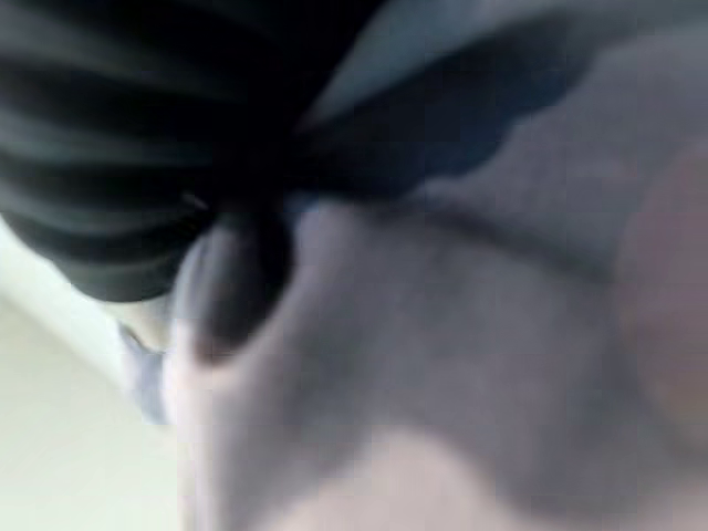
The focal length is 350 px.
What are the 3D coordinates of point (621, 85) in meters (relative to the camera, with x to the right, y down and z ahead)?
(0.060, -0.042, 0.073)

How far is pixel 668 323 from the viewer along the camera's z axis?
0.07 metres

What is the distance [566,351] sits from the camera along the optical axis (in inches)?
2.83

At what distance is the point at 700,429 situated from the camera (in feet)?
0.20

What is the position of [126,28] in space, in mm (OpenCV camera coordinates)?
(-41, -49, 67)

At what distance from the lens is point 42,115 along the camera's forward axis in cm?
7.6

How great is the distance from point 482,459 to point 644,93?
8.2cm

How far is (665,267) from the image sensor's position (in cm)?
6.9

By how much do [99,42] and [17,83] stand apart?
22 millimetres

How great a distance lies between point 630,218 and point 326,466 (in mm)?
85

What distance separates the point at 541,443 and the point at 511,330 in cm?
2.2

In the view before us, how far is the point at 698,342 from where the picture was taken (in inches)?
2.50

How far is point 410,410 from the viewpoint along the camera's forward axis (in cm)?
7.8

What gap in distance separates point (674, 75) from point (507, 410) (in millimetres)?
74

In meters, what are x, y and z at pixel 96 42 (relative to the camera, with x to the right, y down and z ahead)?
(-0.047, -0.047, 0.069)

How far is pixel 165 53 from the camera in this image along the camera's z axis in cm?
7.3

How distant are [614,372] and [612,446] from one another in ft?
0.05

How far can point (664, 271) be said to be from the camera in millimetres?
69
